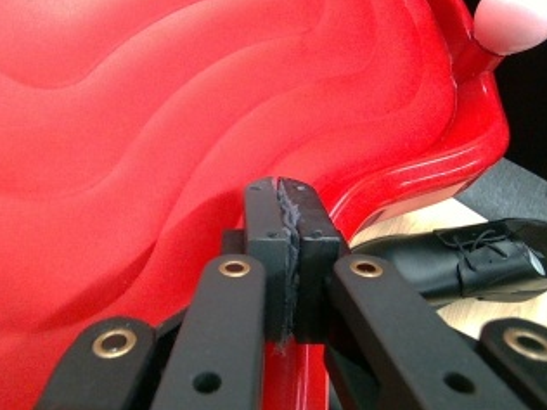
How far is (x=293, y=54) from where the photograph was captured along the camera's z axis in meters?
0.14

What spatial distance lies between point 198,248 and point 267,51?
0.249 ft

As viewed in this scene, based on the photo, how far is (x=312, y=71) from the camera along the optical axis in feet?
0.48

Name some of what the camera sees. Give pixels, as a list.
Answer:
- lid [89,127]

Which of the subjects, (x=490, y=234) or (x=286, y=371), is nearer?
(x=286, y=371)

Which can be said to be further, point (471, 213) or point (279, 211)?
point (471, 213)

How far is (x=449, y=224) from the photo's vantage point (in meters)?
0.55

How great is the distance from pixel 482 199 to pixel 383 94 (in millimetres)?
1385

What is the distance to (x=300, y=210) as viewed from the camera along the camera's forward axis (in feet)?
0.30

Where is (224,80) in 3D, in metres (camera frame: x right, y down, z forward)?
(-0.017, -0.043, 0.128)

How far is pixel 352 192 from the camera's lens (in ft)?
0.40

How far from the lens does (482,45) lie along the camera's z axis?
0.579 ft

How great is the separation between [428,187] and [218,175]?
7.6cm

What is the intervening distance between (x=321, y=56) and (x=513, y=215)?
1.46 meters

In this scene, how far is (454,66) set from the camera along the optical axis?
18.8cm

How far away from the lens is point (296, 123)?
5.57 inches

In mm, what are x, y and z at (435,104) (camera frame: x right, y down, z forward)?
(73, -46, 178)

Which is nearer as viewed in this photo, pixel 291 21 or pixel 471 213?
pixel 291 21
